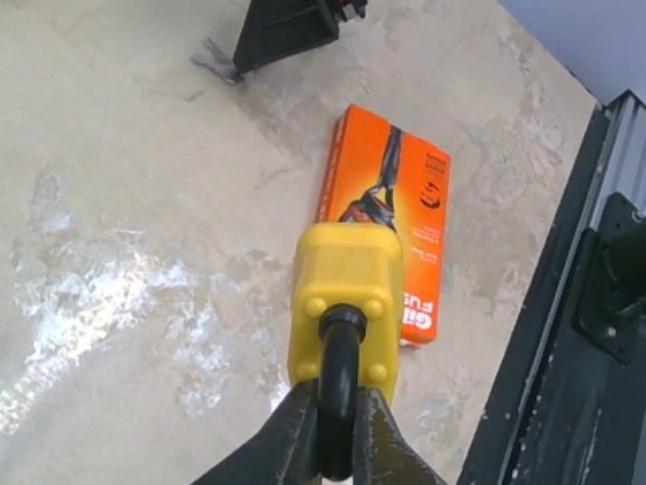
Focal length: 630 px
[request] Which one is closer up, the spot at pixel column 277, row 413 or the spot at pixel column 279, row 176?
[reply] spot at pixel column 277, row 413
[request] Camera-wise, the spot at pixel column 459, row 468 or the spot at pixel column 195, row 472, which is closer?
[reply] spot at pixel column 195, row 472
[request] Compute the norm of the vector from the spot at pixel column 379, row 97 to the spot at pixel column 70, row 31. Give it in millimetres.
[reply] 248
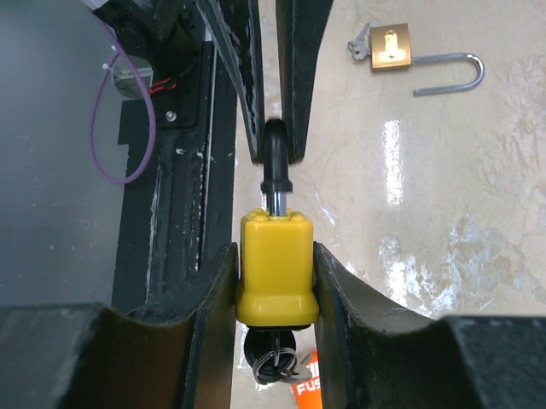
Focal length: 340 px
[request] Which one is closer up, the spot at pixel column 2, row 202 or the spot at pixel column 208, row 264?
[reply] spot at pixel column 208, row 264
[request] Camera-wise, the spot at pixel column 60, row 112 or the spot at pixel column 131, row 13, which is closer?
[reply] spot at pixel column 131, row 13
[request] Compute the norm of the vector from the spot at pixel column 337, row 25 to the spot at pixel column 60, row 112. Give it in millimetres.
[reply] 413
